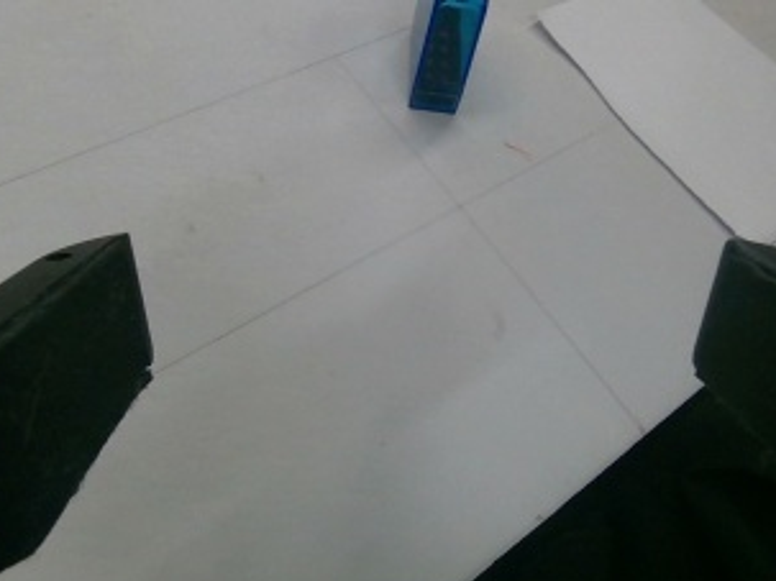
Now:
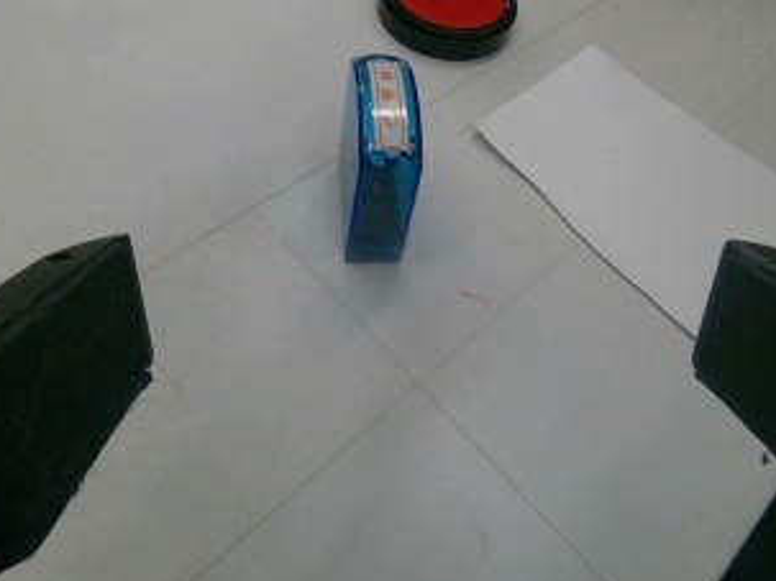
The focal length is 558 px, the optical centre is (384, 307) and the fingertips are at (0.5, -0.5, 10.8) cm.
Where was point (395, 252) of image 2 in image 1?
[453, 102]
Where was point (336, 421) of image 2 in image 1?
[388, 222]
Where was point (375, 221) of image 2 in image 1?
[438, 67]
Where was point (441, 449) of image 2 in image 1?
[473, 256]
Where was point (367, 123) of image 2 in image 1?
out of view
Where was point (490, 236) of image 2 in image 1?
[536, 105]
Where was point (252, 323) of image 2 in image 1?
[325, 141]
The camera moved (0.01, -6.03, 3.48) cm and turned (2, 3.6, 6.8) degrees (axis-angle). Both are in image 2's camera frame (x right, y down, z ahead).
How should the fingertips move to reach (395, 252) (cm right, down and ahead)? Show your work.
Match in image 1: (453, 102)
Lens distortion: small
Corrected for the turn = (453, 102) rotated by (-2, -3.6, -6.8) degrees = (394, 120)
Disparity in y = 120 - 252 = -132 px
Pixels from centre = 120 - 307 = -187 px
Depth = (focal length * move down - pixels from centre * move ahead) / disparity = (558 * (-6.03) - (-187) * 3.48) / (-132) = (-3364.74 - (-650.76)) / (-132) = -2713.98 / (-132) = 20.6 cm
Right of the camera = (x - centre x) * depth / focal length = (395 - 384) * 20.6 / 558 = 0.4 cm
Down from the camera = (y - centre y) * depth / focal length = (252 - 307) * 20.6 / 558 = -2.0 cm
Offset = (right, down, depth) - fingertips = (0.4, -2.0, 20.6) - (0.5, -0.5, 10.8) = (-0.1, -1.5, 9.8) cm
Is that point where the fingertips would close? no
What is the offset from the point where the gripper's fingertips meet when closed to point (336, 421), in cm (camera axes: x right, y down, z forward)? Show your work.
Match in image 1: (388, 222)
Lens distortion: small
Corrected for the turn = (388, 222) rotated by (-2, -3.6, -6.8) degrees = (344, 244)
Disparity in y = 244 - 421 = -177 px
Pixels from centre = 244 - 307 = -63 px
Depth = (focal length * move down - pixels from centre * move ahead) / disparity = (558 * (-6.03) - (-63) * 3.48) / (-177) = (-3364.74 - (-219.24)) / (-177) = -3145.5 / (-177) = 17.8 cm
Right of the camera = (x - centre x) * depth / focal length = (336 - 384) * 17.8 / 558 = -1.5 cm
Down from the camera = (y - centre y) * depth / focal length = (421 - 307) * 17.8 / 558 = 3.6 cm
Offset = (right, down, depth) - fingertips = (-1.5, 3.6, 17.8) - (0.5, -0.5, 10.8) = (-2.0, 4.1, 7.0) cm
Is that point where the fingertips would close? no
